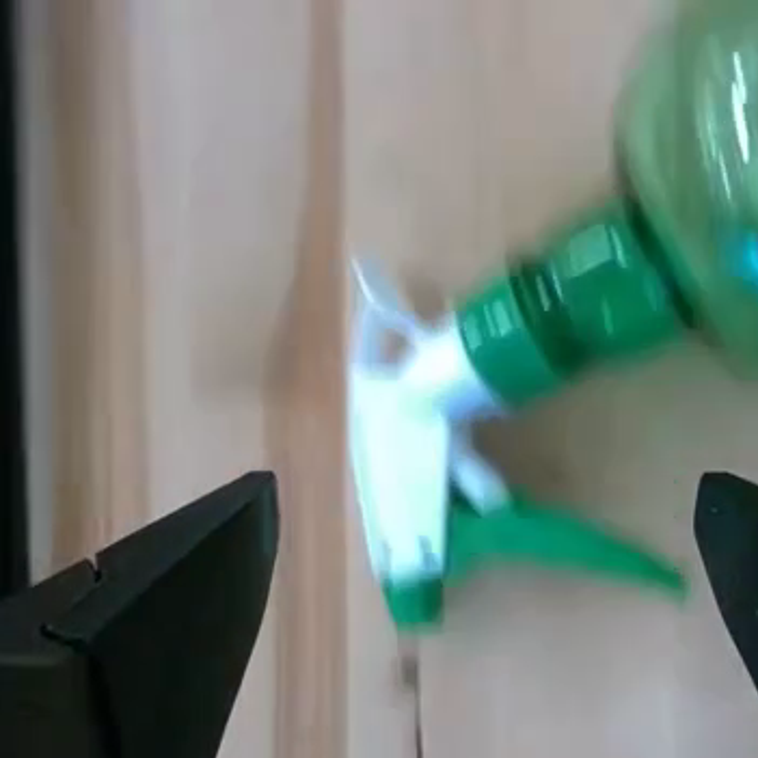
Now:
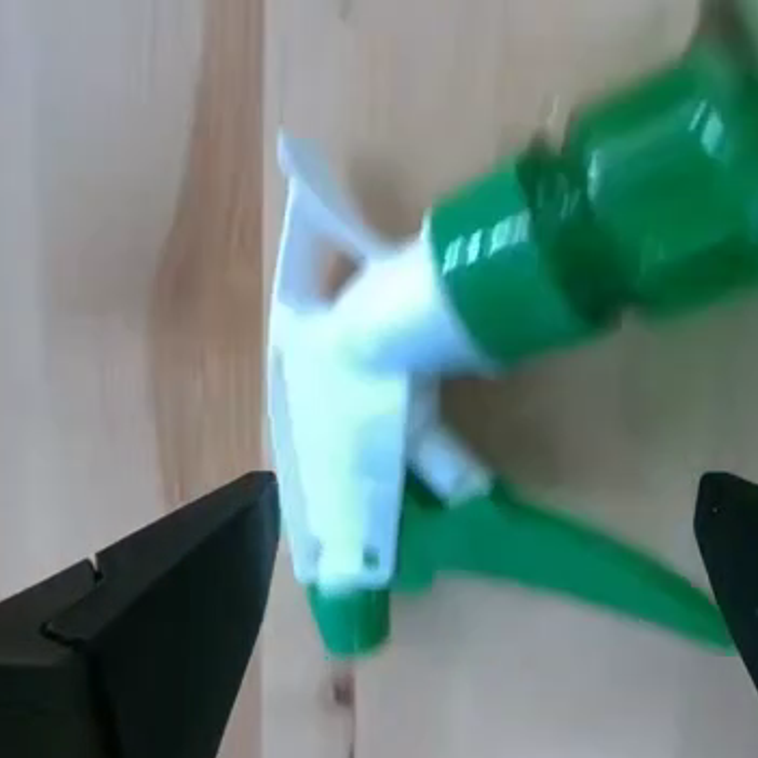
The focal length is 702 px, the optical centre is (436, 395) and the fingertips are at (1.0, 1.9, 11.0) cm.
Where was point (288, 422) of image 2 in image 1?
[364, 458]
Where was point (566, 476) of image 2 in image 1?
[573, 489]
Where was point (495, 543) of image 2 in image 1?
[519, 540]
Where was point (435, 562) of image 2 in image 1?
[476, 557]
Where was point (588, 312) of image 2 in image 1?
[563, 368]
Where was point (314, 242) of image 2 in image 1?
[379, 329]
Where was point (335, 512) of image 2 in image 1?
[400, 523]
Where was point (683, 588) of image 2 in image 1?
[662, 561]
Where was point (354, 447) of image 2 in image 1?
[412, 473]
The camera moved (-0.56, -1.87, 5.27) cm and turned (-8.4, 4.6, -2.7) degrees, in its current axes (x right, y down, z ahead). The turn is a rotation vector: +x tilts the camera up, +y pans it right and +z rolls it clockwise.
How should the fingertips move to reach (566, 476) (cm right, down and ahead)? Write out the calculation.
Match in image 1: (573, 489)
Lens distortion: small
Without the rotation = (573, 489) rotated by (8.4, -4.6, 2.7) degrees = (512, 390)
Disparity in y = 390 − 476 = -86 px
Pixels from centre = 390 − 395 = -5 px
Depth = (focal length × move down − pixels from centre × move ahead) / disparity = (702 × (-1.87) − (-5) × 5.27) / (-86) = (-1312.74 − (-26.35)) / (-86) = -1286.39 / (-86) = 15.0 cm
Right of the camera = (x − centre x) × depth / focal length = (566 − 436) × 15.0 / 702 = 2.8 cm
Down from the camera = (y − centre y) × depth / focal length = (476 − 395) × 15.0 / 702 = 1.7 cm
Offset = (right, down, depth) − fingertips = (2.8, 1.7, 15.0) − (1.0, 1.9, 11.0) = (1.8, -0.2, 4.0) cm
Would closing now pinch that exact spot? no
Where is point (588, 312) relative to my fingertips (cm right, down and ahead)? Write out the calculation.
Match in image 1: (563, 368)
Lens distortion: small
Without the rotation = (563, 368) rotated by (8.4, -4.6, 2.7) degrees = (511, 269)
Disparity in x = 511 − 588 = -77 px
Pixels from centre = 511 − 436 = 75 px
Depth = (focal length × move right − pixels from centre × move ahead) / disparity = (702 × (-0.56) − 75 × 5.27) / (-77) = (-393.12 − 395.25) / (-77) = -788.37 / (-77) = 10.2 cm
Right of the camera = (x − centre x) × depth / focal length = (588 − 436) × 10.2 / 702 = 2.2 cm
Down from the camera = (y − centre y) × depth / focal length = (312 − 395) × 10.2 / 702 = -1.2 cm
Offset = (right, down, depth) − fingertips = (2.2, -1.2, 10.2) − (1.0, 1.9, 11.0) = (1.2, -3.1, -0.8) cm
Would closing now pinch that exact spot? no
